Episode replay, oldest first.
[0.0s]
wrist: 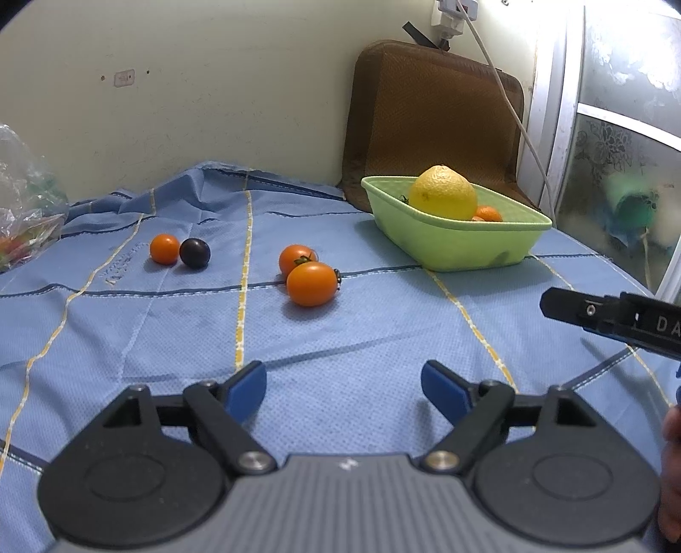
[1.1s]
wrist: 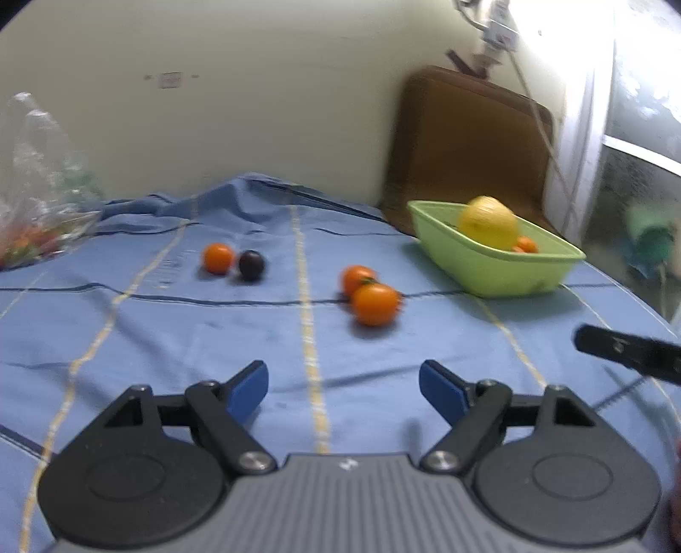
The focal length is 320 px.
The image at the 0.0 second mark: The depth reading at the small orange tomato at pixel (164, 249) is 0.247 m.
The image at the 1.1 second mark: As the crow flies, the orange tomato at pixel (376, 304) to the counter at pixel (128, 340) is 0.178 m.
